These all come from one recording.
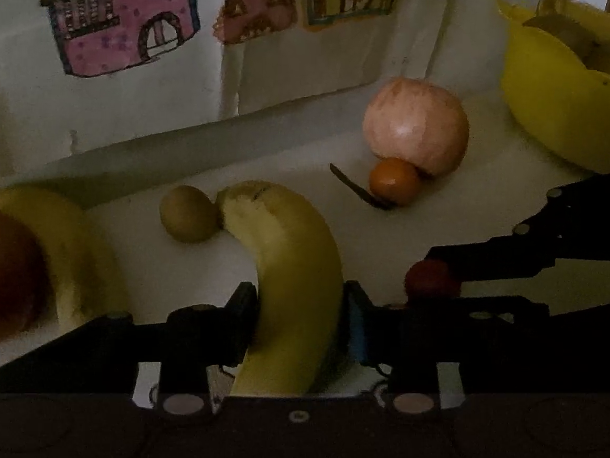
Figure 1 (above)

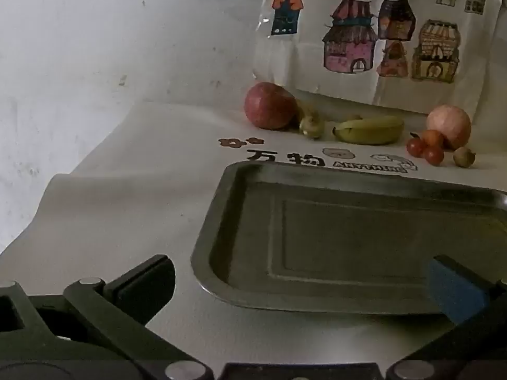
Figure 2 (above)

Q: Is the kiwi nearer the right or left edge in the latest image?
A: Right
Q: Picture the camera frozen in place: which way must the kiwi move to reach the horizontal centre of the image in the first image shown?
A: Right
